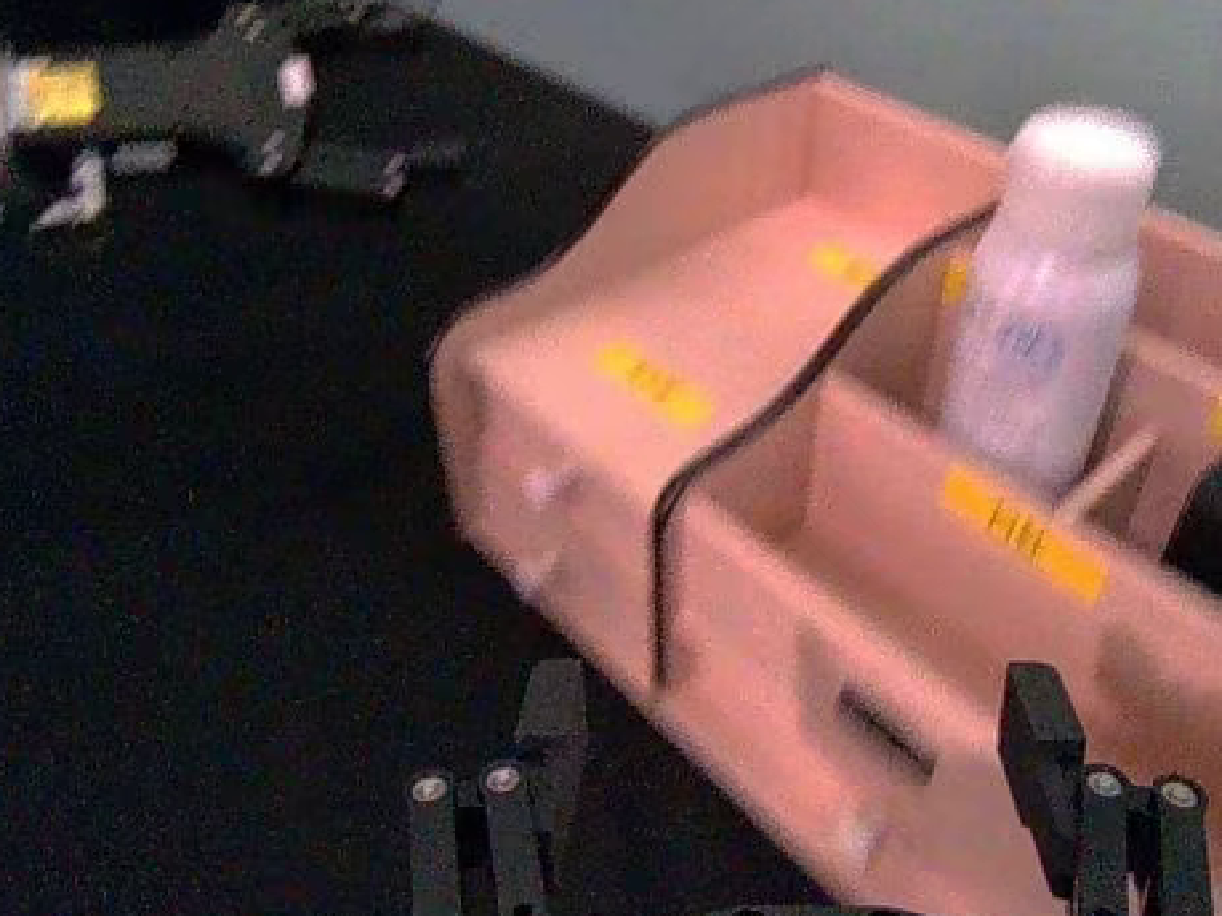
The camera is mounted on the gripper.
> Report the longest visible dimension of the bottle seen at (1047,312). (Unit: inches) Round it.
4 in
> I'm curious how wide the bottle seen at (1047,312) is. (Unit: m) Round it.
0.04 m
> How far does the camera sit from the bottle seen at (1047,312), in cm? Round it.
26 cm
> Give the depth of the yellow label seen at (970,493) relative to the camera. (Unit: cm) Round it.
29 cm
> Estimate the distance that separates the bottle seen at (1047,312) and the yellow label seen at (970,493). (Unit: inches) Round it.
2 in
